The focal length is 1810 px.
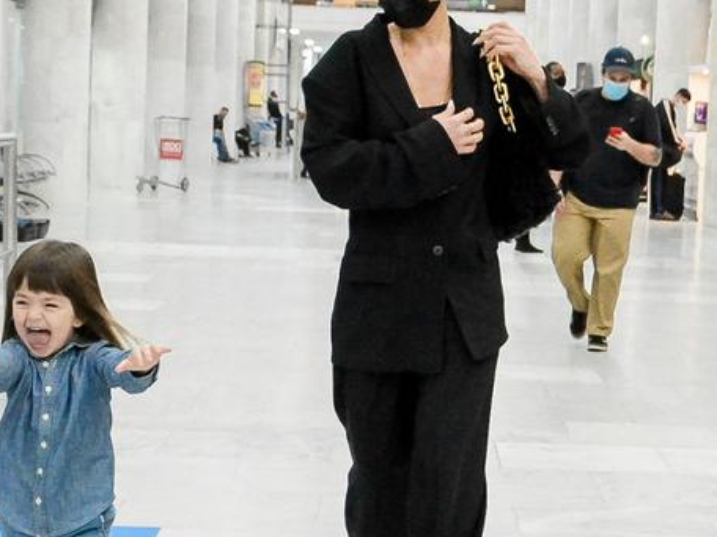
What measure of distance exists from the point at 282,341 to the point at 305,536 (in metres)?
4.71

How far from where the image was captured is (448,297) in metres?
3.76

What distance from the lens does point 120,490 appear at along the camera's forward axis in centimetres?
616

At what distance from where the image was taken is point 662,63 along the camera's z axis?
27.1 meters

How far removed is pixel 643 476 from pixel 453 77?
10.4 ft

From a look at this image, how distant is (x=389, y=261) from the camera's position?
378 centimetres

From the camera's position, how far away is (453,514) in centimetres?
379

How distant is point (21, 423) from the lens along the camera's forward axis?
3595mm

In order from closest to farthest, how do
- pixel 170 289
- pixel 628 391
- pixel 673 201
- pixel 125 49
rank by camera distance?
pixel 628 391 < pixel 170 289 < pixel 673 201 < pixel 125 49

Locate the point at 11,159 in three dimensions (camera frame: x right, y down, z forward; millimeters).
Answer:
(-1594, -501, 8369)

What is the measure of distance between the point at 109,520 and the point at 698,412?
16.4 ft

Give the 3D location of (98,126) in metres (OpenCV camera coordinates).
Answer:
(-4.02, -2.19, 28.10)

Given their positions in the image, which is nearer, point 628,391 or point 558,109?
point 558,109

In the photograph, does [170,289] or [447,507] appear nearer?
[447,507]

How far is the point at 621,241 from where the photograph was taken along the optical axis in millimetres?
10188

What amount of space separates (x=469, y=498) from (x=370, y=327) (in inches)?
16.7

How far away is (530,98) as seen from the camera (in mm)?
3794

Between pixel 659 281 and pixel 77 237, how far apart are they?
5988 mm

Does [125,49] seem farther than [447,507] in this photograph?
Yes

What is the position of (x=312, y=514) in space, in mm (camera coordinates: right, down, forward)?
(-151, 802, 5879)

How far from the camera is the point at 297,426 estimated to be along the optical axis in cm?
749

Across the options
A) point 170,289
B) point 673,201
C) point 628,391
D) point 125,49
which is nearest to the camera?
point 628,391

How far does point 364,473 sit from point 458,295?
482mm
